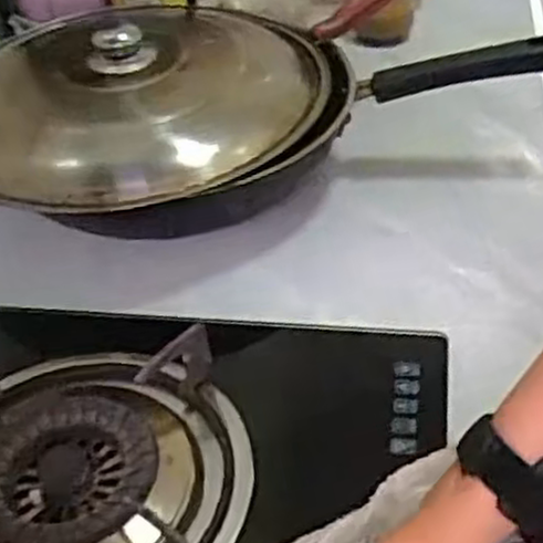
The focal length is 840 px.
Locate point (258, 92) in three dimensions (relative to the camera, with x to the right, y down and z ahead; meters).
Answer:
(-0.011, -0.159, 0.738)

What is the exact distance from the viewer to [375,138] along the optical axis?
79.5 centimetres

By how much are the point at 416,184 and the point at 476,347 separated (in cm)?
20.5

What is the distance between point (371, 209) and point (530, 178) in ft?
0.490

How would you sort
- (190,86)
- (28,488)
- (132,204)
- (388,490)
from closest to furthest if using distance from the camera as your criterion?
(388,490), (28,488), (132,204), (190,86)

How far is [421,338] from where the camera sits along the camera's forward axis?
23.83 inches

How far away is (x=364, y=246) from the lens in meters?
0.692

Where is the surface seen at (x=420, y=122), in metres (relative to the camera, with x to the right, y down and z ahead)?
(0.145, -0.145, 0.802)

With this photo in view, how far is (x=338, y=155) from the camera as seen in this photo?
31.75 inches

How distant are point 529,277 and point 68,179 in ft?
1.197

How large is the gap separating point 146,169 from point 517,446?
388 mm

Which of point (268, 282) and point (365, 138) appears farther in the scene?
point (365, 138)

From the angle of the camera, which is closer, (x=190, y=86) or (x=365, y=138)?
(x=190, y=86)

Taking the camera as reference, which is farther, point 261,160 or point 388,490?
point 261,160

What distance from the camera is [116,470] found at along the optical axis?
0.526 m

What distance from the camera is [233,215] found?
0.704 metres

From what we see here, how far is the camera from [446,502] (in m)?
0.394

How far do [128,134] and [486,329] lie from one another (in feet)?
1.029

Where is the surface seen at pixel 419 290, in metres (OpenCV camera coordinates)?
(0.117, 0.015, 0.653)

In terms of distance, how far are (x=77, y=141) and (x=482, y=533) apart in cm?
43.0

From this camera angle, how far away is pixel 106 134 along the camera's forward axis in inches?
25.94

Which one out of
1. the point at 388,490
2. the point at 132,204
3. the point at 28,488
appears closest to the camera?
the point at 388,490

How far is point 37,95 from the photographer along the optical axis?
682mm
